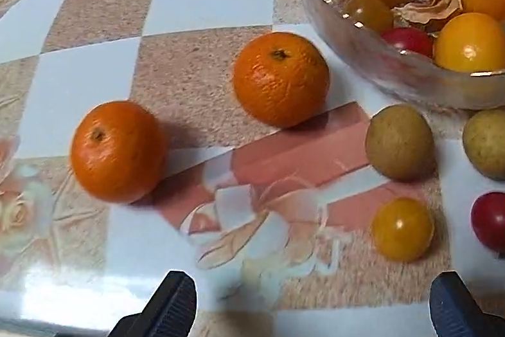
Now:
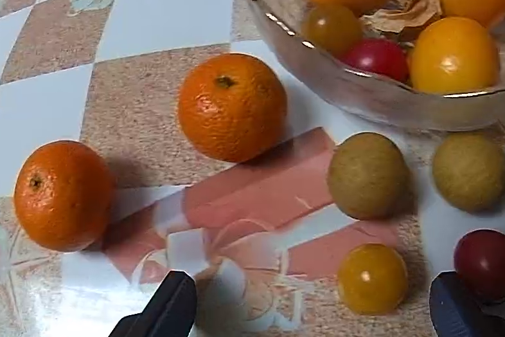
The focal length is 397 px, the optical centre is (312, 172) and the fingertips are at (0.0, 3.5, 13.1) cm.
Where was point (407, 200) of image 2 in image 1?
[431, 166]
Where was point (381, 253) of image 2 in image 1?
[412, 204]
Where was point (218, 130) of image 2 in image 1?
[273, 95]
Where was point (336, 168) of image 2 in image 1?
[374, 132]
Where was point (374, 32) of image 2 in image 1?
[404, 22]
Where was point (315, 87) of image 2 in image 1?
[355, 65]
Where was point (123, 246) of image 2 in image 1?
[172, 200]
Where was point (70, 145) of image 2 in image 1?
[128, 104]
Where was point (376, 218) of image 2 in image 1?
[404, 180]
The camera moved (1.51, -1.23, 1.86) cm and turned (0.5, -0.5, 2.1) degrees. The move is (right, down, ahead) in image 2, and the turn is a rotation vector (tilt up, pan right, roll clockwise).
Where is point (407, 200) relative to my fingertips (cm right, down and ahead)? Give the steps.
Match in image 1: (431, 166)
Lens distortion: small
With the camera's turn undone = (431, 166) rotated by (-0.5, 0.5, -2.1) degrees = (435, 165)
Disparity in y = 165 - 200 = -35 px
Pixels from centre = 165 - 172 = -7 px
Depth = (focal length · move down - pixels from centre · move ahead) / disparity = (397 · (-1.23) - (-7) · 1.86) / (-35) = (-488.31 - (-13.02)) / (-35) = -475.29 / (-35) = 13.6 cm
Right of the camera = (x - centre x) · depth / focal length = (407 - 312) · 13.6 / 397 = 3.3 cm
Down from the camera = (y - centre y) · depth / focal length = (200 - 172) · 13.6 / 397 = 1.0 cm
From the fingertips = (right, down, depth) - fingertips = (3.3, 1.0, 13.6) - (0.0, 3.5, 13.1) = (3.3, -2.5, 0.5) cm
Between the fingers? no
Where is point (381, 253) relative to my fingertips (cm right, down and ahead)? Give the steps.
Match in image 1: (412, 204)
Lens distortion: small
With the camera's turn undone = (412, 204) rotated by (-0.5, 0.5, -2.1) degrees = (417, 204)
Disparity in y = 204 - 253 = -49 px
Pixels from centre = 204 - 172 = 32 px
Depth = (focal length · move down - pixels from centre · move ahead) / disparity = (397 · (-1.23) - 32 · 1.86) / (-49) = (-488.31 - 59.52) / (-49) = -547.83 / (-49) = 11.2 cm
Right of the camera = (x - centre x) · depth / focal length = (381 - 312) · 11.2 / 397 = 1.9 cm
Down from the camera = (y - centre y) · depth / focal length = (253 - 172) · 11.2 / 397 = 2.3 cm
From the fingertips = (right, down, depth) - fingertips = (1.9, 2.3, 11.2) - (0.0, 3.5, 13.1) = (1.9, -1.2, -1.9) cm
Between the fingers? maybe
